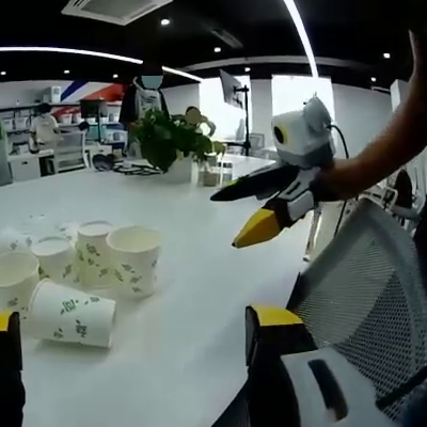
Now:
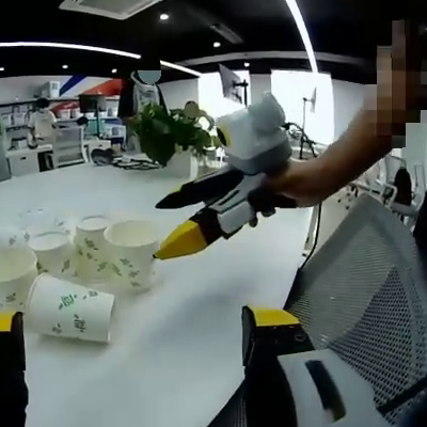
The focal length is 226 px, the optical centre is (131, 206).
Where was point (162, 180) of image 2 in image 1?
[164, 186]
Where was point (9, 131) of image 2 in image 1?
[10, 136]
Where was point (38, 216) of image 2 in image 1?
[40, 221]
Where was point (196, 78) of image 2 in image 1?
[198, 83]
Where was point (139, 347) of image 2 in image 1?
[140, 352]
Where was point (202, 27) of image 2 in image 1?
[203, 32]
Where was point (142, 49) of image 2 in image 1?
[144, 54]
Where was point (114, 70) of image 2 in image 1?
[116, 76]
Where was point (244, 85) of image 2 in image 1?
[245, 91]
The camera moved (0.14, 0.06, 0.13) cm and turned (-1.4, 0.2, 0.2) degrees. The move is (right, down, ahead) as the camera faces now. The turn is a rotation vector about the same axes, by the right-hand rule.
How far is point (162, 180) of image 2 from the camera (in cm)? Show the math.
In image 1: (164, 186)
Lens distortion: small
With the camera's turn undone = (164, 186) rotated by (1.4, -0.2, -0.2) degrees = (163, 180)
Disparity in x = 163 - 162 = 1 px, too small to triangulate
Depth by eye: about 85.8 cm
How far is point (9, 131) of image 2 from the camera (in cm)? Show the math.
In image 1: (10, 136)
Lens distortion: too large to triangulate
Depth by eye: about 443.5 cm
